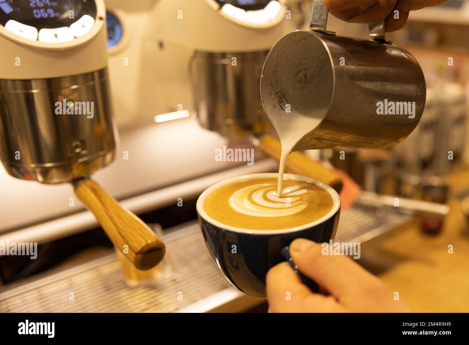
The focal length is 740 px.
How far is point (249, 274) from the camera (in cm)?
57.7
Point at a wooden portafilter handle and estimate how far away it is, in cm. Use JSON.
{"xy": [121, 226], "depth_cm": 60.9}
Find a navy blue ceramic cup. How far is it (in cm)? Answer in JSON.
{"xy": [257, 243], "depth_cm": 55.6}
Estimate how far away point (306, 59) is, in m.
0.594
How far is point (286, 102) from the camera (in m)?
0.622
